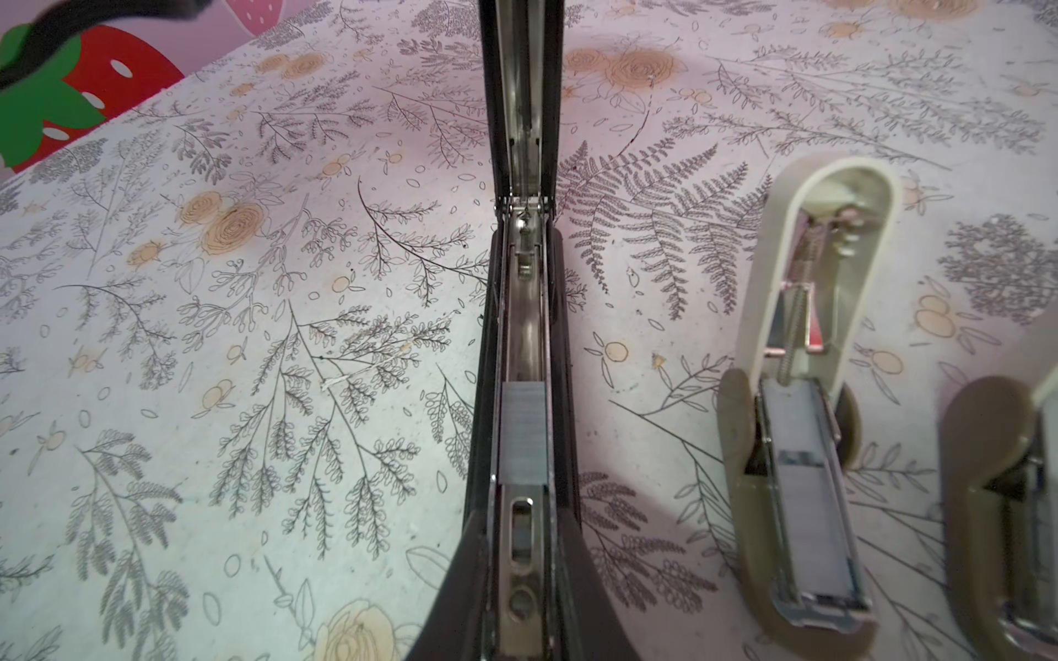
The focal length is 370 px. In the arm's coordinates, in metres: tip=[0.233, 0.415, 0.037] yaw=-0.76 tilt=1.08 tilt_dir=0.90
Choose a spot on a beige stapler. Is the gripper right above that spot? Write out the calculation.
Beige stapler: pixel (788, 416)
Spot straight below the gripper: (531, 543)
Offset right in the picture ≈ 0.075 m
Offset up in the picture ≈ 0.024 m
Picture right, in the arm's axes = (cos(yaw), sin(yaw)) = (cos(-0.76), sin(-0.76)) = (0.725, -0.689)
Picture up, in the arm's axes = (-sin(yaw), cos(yaw)) = (0.689, 0.725)
Move = offset right * picture right + offset up * picture up = 0.075 * (0.725, -0.689) + 0.024 * (0.689, 0.725) = (0.071, -0.034) m
New position = tip + move = (0.233, 0.415) + (0.071, -0.034) = (0.304, 0.381) m
Length of the move = sqrt(0.071^2 + (-0.034)^2) = 0.079 m
Lined up (within 0.02 m)? 0.079 >= 0.02, so no
